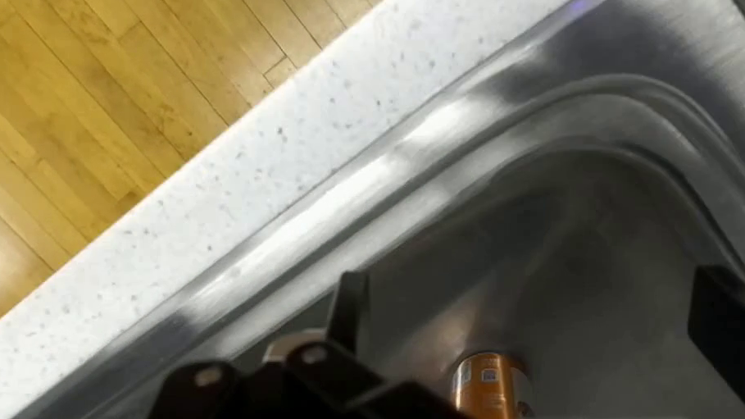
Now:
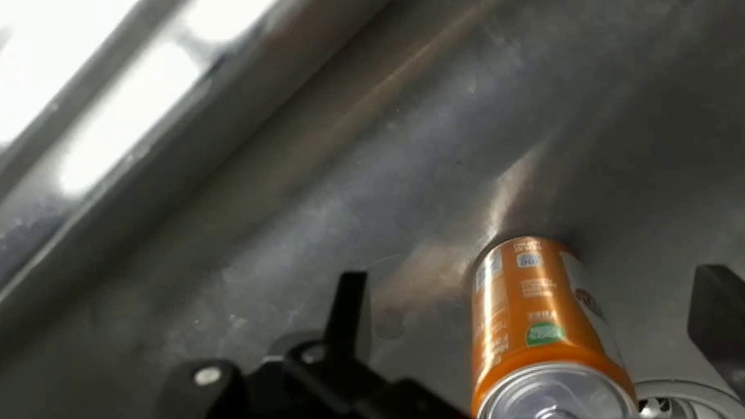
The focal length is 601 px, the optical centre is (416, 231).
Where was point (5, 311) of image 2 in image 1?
hidden
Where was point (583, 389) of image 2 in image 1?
out of view
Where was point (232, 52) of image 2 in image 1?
[320, 296]
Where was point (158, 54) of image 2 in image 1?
[279, 295]
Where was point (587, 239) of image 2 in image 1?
[530, 356]
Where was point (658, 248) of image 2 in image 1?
[579, 366]
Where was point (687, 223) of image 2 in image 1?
[599, 351]
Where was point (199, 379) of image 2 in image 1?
on the gripper
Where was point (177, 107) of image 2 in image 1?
[285, 320]
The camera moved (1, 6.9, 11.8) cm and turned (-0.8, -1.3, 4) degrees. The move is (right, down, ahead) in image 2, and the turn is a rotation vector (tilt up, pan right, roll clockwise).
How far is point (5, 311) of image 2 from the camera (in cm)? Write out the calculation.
Same point in image 1: hidden, so can't triangulate
Estimated depth ≈ 17.7 cm
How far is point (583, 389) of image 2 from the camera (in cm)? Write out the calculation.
Same point in image 1: out of view, so can't triangulate
Estimated depth ≈ 19.2 cm
